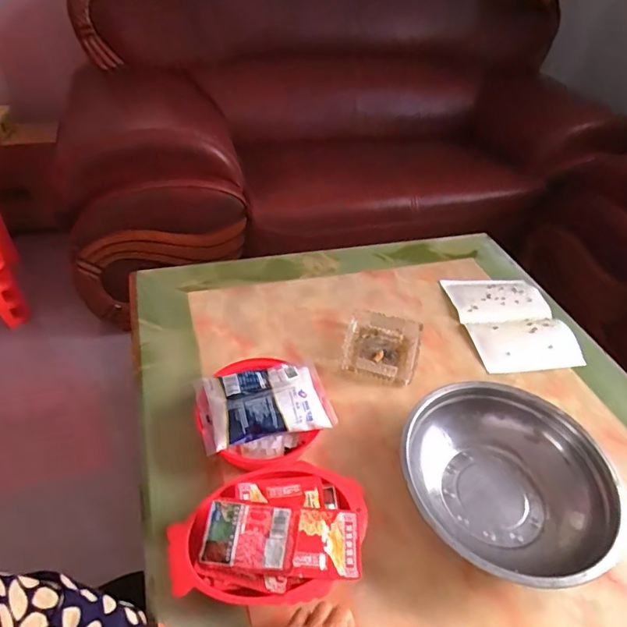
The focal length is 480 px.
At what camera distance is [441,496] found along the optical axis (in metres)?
0.621

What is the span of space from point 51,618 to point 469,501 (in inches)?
19.47

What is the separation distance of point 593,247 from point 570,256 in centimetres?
6.3

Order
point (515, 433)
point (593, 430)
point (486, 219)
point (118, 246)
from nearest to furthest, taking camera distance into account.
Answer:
point (515, 433)
point (593, 430)
point (118, 246)
point (486, 219)

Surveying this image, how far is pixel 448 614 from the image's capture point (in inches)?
21.09

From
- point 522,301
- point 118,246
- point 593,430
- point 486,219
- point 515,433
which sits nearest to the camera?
point 515,433

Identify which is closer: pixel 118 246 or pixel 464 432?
pixel 464 432

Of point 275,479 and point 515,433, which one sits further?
point 515,433

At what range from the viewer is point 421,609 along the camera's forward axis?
53.8 centimetres

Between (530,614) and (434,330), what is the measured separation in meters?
0.449

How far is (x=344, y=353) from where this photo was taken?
784 millimetres

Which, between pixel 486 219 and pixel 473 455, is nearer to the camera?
pixel 473 455

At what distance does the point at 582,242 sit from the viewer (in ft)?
4.391

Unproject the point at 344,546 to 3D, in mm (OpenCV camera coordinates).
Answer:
(33, 251, 523)

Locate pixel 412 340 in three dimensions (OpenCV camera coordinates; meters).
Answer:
(0.170, 0.046, 0.837)

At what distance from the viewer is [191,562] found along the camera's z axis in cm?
50.7

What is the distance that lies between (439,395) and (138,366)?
17.99 inches

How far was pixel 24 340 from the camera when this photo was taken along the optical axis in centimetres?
143.0

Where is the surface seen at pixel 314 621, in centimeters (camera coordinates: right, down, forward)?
(0.1, 29.5, 46.5)

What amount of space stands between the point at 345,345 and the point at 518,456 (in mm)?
301

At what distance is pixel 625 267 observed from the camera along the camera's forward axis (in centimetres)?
127.7

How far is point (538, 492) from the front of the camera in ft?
2.099

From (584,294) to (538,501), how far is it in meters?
0.931
